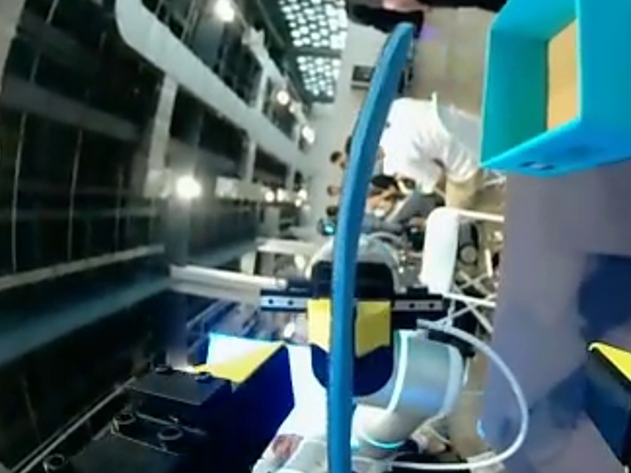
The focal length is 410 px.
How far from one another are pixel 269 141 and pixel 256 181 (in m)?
0.823

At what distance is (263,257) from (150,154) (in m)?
2.871

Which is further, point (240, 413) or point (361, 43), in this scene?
point (361, 43)

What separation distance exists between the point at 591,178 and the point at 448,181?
1.828 meters

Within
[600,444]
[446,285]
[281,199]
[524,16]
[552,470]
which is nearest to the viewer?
[600,444]

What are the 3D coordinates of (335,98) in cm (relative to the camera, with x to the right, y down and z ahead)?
(29.4, -246.3, 710.3)

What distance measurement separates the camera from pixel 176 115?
6.267 meters

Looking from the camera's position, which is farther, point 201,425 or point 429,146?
point 429,146

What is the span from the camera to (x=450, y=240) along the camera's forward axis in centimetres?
188.2

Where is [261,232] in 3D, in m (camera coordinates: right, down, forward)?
(-1.043, -0.064, 7.902)

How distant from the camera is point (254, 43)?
725.4cm

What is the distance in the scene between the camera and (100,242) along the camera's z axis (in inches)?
207.03

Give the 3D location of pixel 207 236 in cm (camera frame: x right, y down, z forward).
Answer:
(-207.7, 2.7, 764.3)

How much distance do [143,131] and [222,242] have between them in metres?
2.829

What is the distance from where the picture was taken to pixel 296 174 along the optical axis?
25.822ft

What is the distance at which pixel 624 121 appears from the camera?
334 millimetres

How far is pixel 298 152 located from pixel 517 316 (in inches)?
285.13

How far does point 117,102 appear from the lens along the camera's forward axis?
16.383 ft

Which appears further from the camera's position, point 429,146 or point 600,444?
point 429,146

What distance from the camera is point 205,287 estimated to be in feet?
22.833

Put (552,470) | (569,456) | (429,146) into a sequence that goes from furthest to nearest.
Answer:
(429,146) > (552,470) > (569,456)

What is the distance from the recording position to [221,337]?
2.079 meters

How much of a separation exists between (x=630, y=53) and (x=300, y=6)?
301.03 inches
